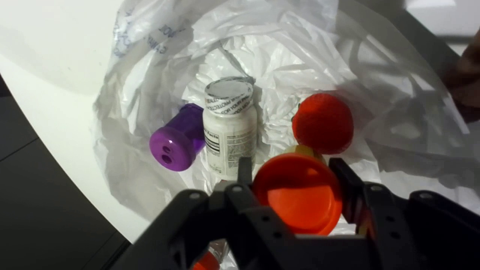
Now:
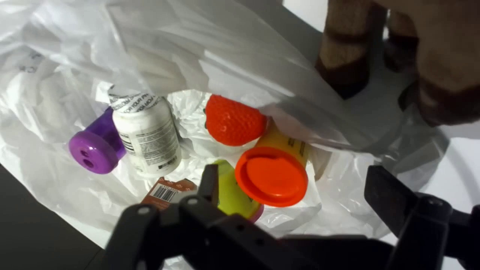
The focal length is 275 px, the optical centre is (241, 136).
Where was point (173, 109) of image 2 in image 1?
[263, 114]
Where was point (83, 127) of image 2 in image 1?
[164, 123]
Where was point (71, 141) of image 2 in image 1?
[153, 136]
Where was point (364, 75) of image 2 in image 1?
out of view
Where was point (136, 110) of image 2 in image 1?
[233, 112]
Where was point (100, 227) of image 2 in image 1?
hidden
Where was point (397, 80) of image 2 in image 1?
out of view
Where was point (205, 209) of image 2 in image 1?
on the gripper
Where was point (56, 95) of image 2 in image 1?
[152, 91]
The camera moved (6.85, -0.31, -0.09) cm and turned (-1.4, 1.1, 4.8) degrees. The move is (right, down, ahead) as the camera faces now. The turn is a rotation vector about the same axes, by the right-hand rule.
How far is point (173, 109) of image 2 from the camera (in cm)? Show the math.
In image 1: (263, 114)
Lens distortion: small
With the camera's turn undone = (263, 114) rotated by (1.4, -1.1, -4.8) degrees = (256, 106)
Disparity in x = 256 - 173 = 83 px
Pixels from centre = 256 - 241 = 15 px
Depth = (focal length × move right - pixels from centre × move ahead) / disparity = (275 × 6.85 - 15 × (-0.09)) / 83 = (1883.75 - (-1.35)) / 83 = 1885.1 / 83 = 22.7 cm
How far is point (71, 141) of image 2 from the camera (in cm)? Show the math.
In image 1: (153, 136)
Lens distortion: small
With the camera's turn undone = (153, 136) rotated by (1.4, -1.1, -4.8) degrees = (147, 137)
Disparity in x = 147 - 71 = 76 px
Pixels from centre = 147 - 241 = -94 px
Depth = (focal length × move right - pixels from centre × move ahead) / disparity = (275 × 6.85 - (-94) × (-0.09)) / 76 = (1883.75 - 8.46) / 76 = 1875.29 / 76 = 24.7 cm
